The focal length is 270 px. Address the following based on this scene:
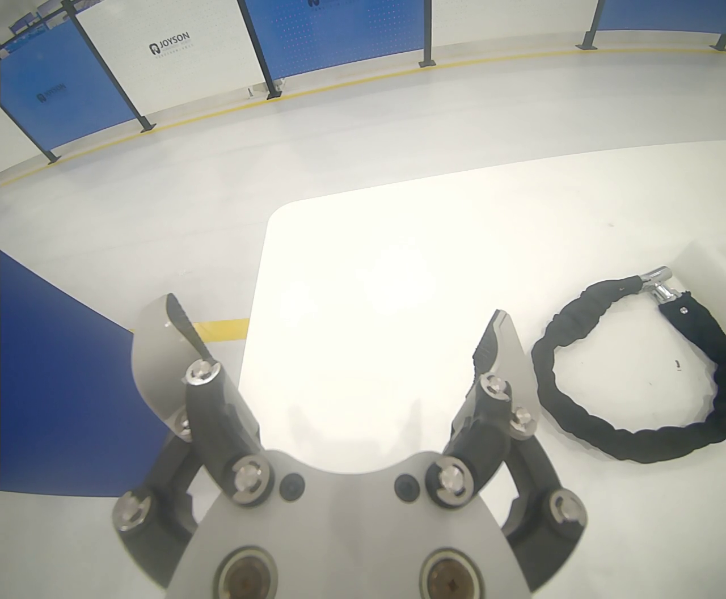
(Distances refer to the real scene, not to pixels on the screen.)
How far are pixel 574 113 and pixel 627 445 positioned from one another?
2.27 meters

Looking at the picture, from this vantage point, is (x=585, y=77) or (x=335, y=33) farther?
(x=335, y=33)

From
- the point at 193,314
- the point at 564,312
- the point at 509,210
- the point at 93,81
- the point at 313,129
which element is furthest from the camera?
the point at 93,81

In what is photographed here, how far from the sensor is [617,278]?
32.0 centimetres

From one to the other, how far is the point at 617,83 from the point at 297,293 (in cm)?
291.0

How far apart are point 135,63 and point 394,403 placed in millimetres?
3729

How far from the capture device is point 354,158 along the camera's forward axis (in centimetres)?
174.9

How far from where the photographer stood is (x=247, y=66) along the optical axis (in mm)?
2420

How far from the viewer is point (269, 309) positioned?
1.280ft

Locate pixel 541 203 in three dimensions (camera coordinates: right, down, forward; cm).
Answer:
(29.2, -14.8, 40.8)

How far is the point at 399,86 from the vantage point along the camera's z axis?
2.23m

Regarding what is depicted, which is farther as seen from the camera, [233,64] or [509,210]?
[233,64]

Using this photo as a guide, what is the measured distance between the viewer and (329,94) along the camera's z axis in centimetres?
238.6

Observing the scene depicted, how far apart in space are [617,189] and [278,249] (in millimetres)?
552

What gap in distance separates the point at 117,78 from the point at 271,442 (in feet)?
12.62

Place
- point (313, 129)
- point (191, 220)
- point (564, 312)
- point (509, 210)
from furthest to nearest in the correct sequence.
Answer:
point (313, 129) → point (191, 220) → point (509, 210) → point (564, 312)

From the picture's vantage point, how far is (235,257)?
143.9 cm

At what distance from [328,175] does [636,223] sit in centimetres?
160.1

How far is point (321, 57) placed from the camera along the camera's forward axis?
2.38m

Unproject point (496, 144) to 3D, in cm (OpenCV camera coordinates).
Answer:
(85.7, -92.6, 157.5)

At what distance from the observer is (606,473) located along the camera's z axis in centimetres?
21.8

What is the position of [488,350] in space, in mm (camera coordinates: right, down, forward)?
(53, 20, 105)

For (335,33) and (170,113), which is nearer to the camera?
(335,33)
